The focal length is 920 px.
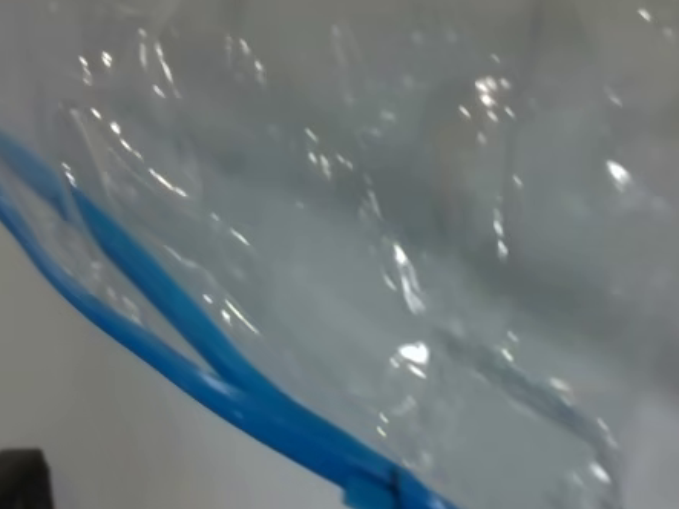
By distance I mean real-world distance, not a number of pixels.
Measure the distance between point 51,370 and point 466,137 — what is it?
0.825 ft

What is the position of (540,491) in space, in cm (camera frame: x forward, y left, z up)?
(19.5, -4.3, -5.1)

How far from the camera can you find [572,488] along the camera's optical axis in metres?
0.189

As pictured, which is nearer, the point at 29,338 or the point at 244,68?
the point at 244,68

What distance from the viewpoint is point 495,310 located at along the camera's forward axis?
0.660 feet

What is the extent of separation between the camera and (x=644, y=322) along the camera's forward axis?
17.3 cm

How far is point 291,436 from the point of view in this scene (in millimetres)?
190

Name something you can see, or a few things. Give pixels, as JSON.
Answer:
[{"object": "strip", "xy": [241, 393]}]

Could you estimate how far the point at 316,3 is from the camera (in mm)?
240

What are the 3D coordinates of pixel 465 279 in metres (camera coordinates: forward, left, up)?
(0.208, -0.028, -0.006)

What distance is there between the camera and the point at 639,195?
172 millimetres

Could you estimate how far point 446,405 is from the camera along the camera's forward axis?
8.45 inches

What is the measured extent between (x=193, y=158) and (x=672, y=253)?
0.543 ft

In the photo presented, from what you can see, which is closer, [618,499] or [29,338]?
[618,499]

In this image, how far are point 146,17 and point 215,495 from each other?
157 mm

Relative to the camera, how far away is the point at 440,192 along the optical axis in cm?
21.2

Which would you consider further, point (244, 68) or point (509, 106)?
point (244, 68)

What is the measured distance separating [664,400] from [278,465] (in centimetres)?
13.3
